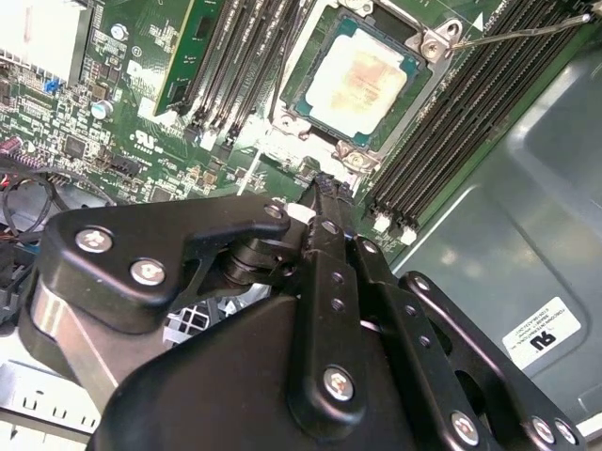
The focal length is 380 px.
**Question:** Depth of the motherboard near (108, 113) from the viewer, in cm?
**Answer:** ~21cm

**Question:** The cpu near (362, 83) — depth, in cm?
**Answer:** ~19cm

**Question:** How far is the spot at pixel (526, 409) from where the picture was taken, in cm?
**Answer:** ~8cm

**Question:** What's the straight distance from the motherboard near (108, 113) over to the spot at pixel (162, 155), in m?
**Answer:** ~0.04m

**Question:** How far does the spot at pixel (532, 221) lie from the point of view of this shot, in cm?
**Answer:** ~17cm

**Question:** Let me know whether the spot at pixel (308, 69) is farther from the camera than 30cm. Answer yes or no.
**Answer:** No

